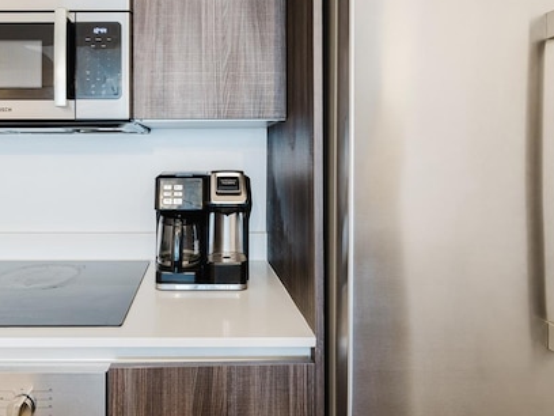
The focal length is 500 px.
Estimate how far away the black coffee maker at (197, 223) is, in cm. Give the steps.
Endpoints: (203, 173), (203, 290)
Real size ≈ 30.8 cm
Apparent size = 290 - 173 = 117 px
Distance = focal length * real size / apparent size = 500 * 30.8 / 117 = 131.6 cm
